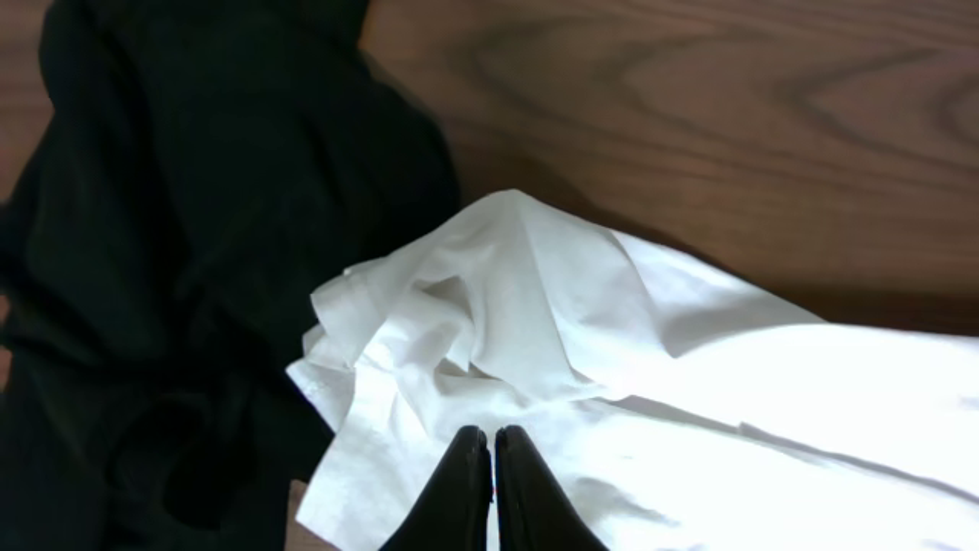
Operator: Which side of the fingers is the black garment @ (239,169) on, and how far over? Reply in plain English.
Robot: 13.1 centimeters left or so.
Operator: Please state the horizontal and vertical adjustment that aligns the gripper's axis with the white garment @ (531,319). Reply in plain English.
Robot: Go 1.6 centimeters right and 3.2 centimeters down.
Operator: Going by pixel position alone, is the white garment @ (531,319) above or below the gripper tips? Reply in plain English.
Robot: In the shot, the white garment @ (531,319) is above the gripper tips.
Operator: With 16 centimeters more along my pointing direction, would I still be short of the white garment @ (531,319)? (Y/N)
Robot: N
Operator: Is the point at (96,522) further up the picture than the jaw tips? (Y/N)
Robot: N.
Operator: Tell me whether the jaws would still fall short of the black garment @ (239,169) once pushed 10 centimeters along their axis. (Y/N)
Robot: Y
